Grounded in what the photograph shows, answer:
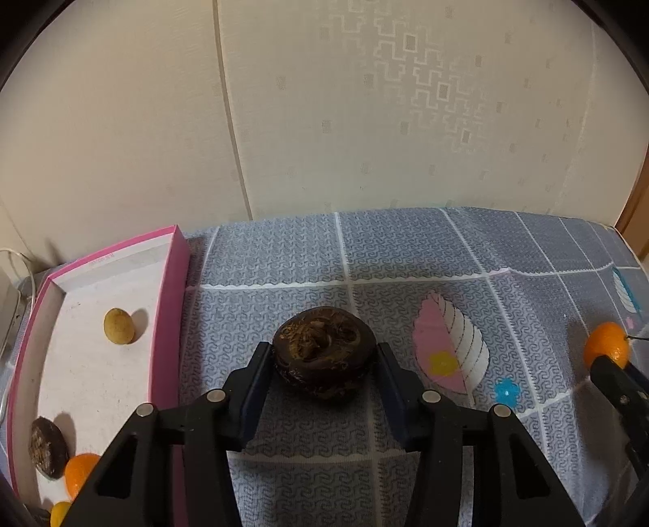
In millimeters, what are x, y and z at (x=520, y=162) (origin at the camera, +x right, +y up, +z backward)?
(208, 126, -178)

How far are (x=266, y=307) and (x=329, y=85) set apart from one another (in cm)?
16.0

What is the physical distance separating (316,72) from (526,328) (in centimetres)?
22.6

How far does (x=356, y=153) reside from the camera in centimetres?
17.9

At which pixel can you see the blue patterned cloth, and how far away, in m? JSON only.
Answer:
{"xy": [405, 251], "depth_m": 0.178}

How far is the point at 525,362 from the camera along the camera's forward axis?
0.362 feet

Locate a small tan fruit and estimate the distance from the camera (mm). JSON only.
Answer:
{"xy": [118, 326], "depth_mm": 117}

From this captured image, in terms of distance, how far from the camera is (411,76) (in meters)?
0.129

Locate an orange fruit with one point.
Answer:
[80,472]

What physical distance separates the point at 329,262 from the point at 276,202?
81mm

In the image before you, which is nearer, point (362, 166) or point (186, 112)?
point (186, 112)

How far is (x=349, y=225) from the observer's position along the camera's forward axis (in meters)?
0.198

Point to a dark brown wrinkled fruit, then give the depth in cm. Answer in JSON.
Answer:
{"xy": [323, 350], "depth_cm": 9.7}

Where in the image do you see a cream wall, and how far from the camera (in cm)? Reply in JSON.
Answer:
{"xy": [324, 121], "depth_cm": 15.8}

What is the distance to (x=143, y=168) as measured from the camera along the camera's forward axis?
159 millimetres

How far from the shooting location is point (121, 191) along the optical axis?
6.59 inches

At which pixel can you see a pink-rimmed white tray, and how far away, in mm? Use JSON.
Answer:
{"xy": [166, 308], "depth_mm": 122}

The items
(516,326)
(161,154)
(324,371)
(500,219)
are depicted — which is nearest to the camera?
(324,371)

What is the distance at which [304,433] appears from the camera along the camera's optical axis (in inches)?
3.90

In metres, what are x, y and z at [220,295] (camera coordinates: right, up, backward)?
(-0.067, -0.009, -0.154)

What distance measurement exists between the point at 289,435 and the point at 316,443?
0.013 metres

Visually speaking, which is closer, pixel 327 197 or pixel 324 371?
pixel 324 371

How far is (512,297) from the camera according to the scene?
14.0 cm
